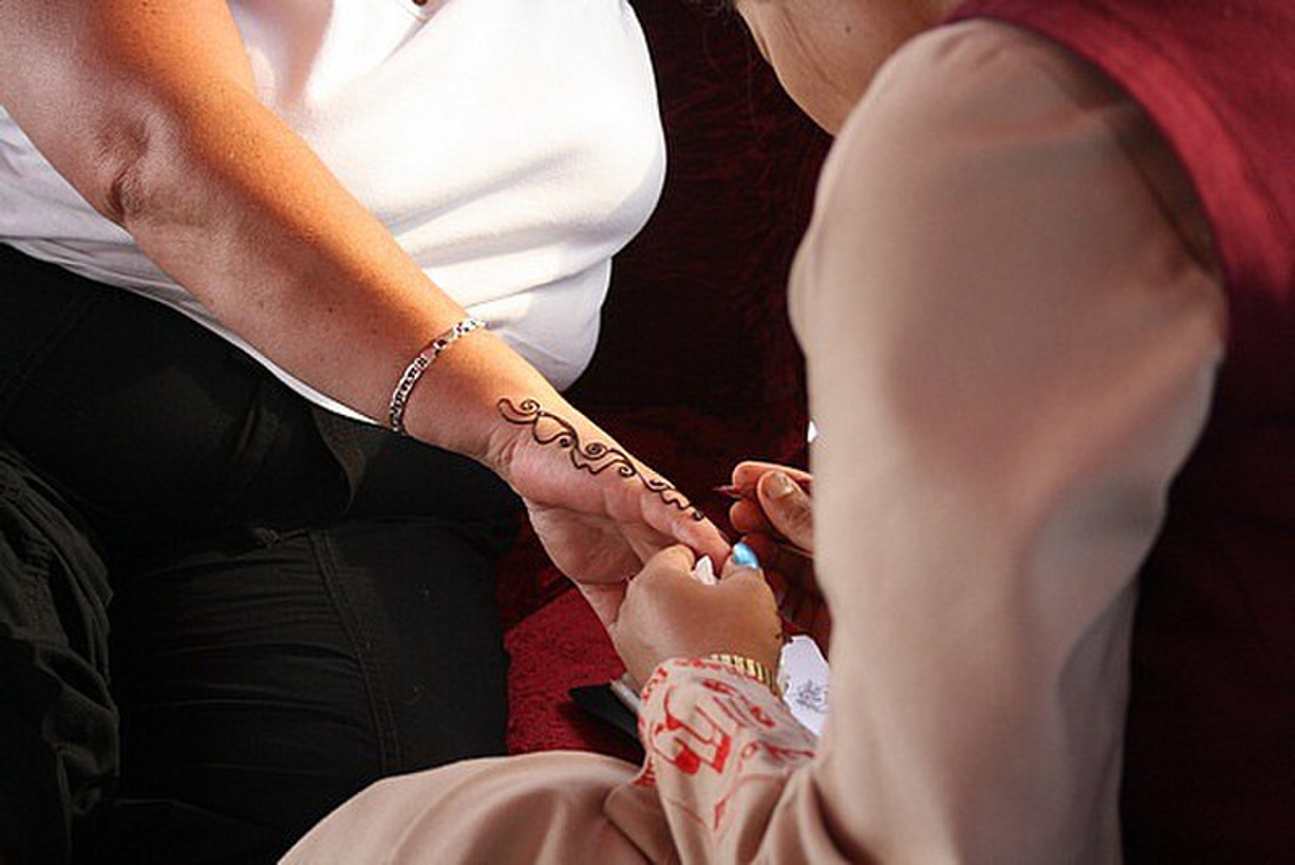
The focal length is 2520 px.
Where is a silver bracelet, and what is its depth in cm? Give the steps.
Position in the image: (421, 366)
Opposite edges: (387, 423), (468, 316)
Span in the image = √((468 − 387)² + (423 − 316)²) = 134 px
Physical span ≈ 6.3 cm
Depth = focal length × physical span / span in the image = 2520 × 6.3 / 134 = 118.5 cm
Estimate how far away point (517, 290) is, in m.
1.339
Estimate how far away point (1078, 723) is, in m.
0.803
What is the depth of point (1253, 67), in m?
0.765
